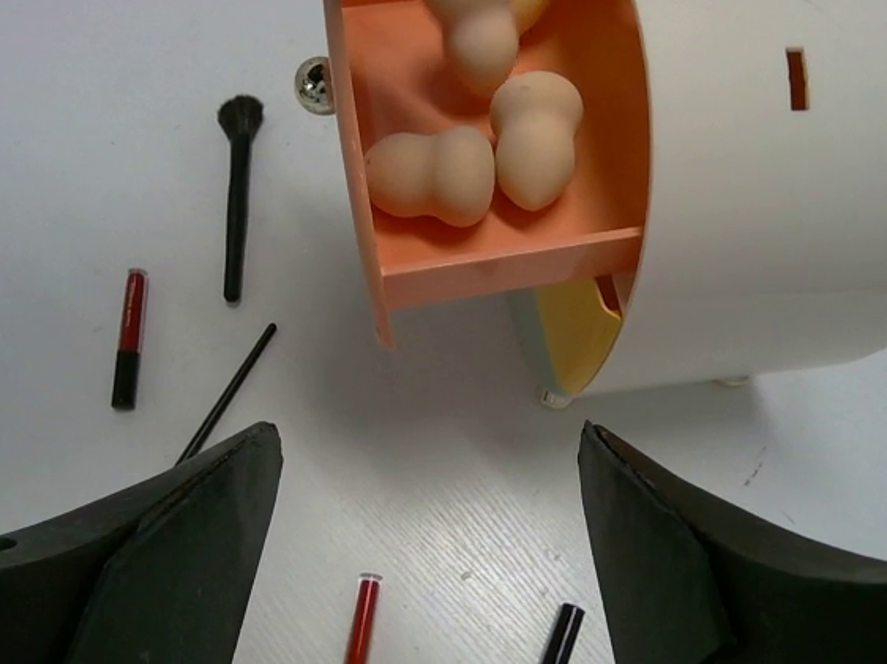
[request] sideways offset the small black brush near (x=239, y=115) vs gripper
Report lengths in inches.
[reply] 6.7 in left.
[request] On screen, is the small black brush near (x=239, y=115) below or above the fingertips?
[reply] The small black brush near (x=239, y=115) appears above the fingertips in the image.
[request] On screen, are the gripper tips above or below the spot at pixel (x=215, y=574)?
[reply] In the image, the gripper tips are above the spot at pixel (x=215, y=574).
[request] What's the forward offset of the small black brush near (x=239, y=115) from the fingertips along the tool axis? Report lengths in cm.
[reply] The small black brush near (x=239, y=115): 38.9 cm.
